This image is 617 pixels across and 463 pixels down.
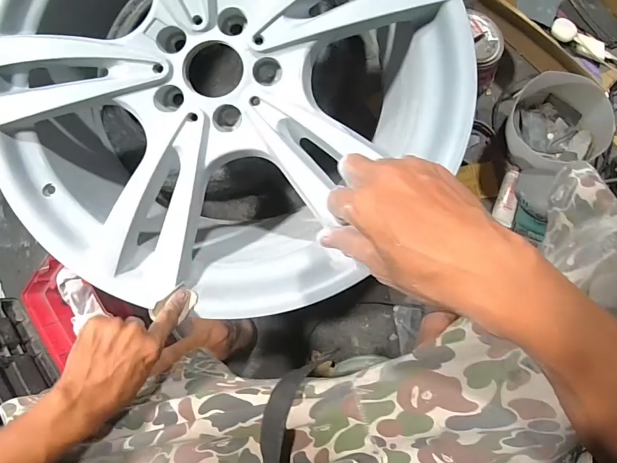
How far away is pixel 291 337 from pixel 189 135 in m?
0.454

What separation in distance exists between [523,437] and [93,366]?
380mm

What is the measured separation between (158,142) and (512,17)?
58.9cm

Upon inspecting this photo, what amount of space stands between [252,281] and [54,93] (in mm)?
312

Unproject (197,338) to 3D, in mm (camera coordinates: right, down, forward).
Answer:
(-182, 176, 631)

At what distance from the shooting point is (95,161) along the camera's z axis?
54.2cm

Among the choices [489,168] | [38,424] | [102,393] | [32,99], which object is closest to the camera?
[38,424]

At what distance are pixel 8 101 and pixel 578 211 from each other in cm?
57.7

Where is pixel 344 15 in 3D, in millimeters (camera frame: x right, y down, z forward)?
(46, -218, 367)

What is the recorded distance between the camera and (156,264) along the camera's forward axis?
423 mm

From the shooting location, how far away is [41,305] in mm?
743

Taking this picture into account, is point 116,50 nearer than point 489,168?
Yes

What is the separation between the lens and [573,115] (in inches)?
22.31

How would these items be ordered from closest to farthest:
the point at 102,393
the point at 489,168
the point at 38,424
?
1. the point at 38,424
2. the point at 102,393
3. the point at 489,168

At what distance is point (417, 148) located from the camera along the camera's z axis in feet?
1.421

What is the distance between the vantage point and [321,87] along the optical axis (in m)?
0.584

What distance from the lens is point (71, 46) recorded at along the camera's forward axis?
0.346 meters

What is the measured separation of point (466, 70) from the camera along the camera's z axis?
0.376m

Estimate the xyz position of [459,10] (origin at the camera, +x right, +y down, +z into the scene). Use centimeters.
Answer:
(16.4, -23.0, 35.1)

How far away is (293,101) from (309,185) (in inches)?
3.63

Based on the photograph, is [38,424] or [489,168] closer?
[38,424]

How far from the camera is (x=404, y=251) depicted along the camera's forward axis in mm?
229
